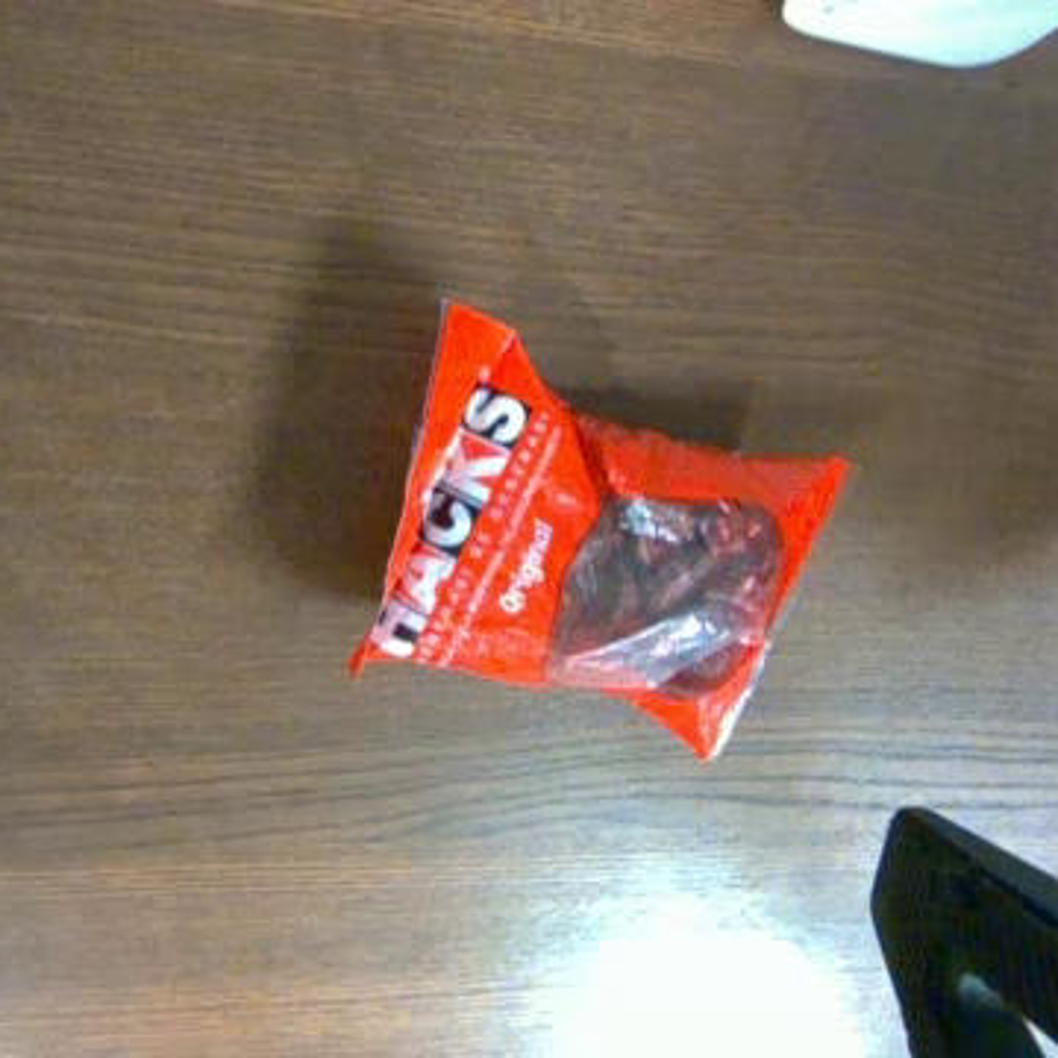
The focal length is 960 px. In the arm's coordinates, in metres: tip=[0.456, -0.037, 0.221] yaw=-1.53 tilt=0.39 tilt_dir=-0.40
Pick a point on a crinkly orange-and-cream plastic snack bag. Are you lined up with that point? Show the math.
Crinkly orange-and-cream plastic snack bag: pixel (603, 542)
Going straight down, the gripper lands at: (292, 562)
Gap right in the picture ≈ 0.096 m
Gap up in the picture ≈ 0.009 m
Picture right, in the arm's axes = (cos(yaw), sin(yaw)) = (cos(-1.53), sin(-1.53)) = (0.041, -0.999)
Picture up, in the arm's axes = (-sin(yaw), cos(yaw)) = (0.999, 0.041)
Move = gap right · picture right + gap up · picture up = 0.096 · (0.041, -0.999) + 0.009 · (0.999, 0.041) = (0.013, -0.096) m
Goal = tip + move = (0.456, -0.037) + (0.013, -0.096) = (0.469, -0.133) m
Distance to move = √(0.013² + (-0.096)²) = 0.097 m
Lined up (within 0.02 m)? 0.097 ≥ 0.02, so no
